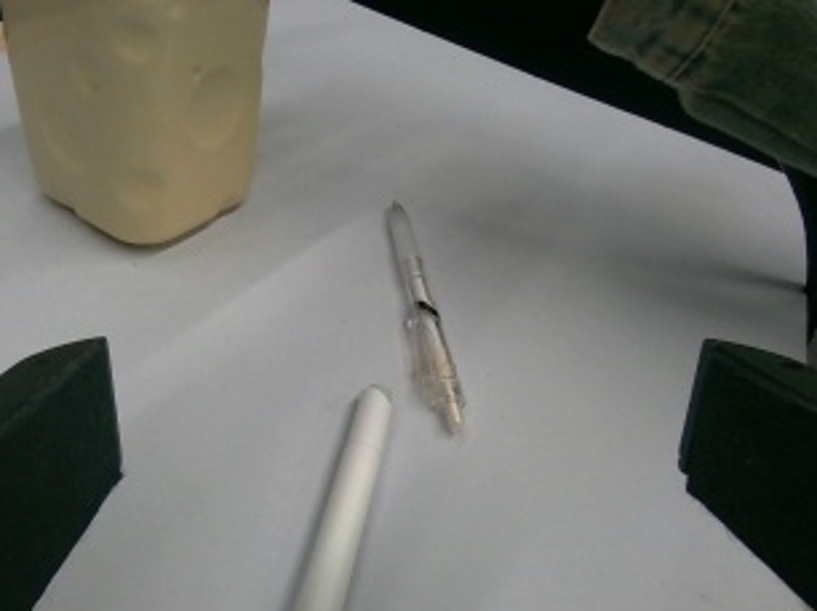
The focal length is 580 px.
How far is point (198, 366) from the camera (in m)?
0.225
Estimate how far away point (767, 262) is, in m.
0.372
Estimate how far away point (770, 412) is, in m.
0.072
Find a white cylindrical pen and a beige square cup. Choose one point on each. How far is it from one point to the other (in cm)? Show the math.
White cylindrical pen: pixel (321, 593), depth ≈ 16.3 cm
Beige square cup: pixel (137, 70), depth ≈ 20.2 cm
Difference across the image ≈ 17.8 cm
Depth difference = 20.2 − 16.3 = 3.9 cm
Total distance = √(difference across the image² + depth difference²) = √(17.8² + 3.9²) = 18.2 cm
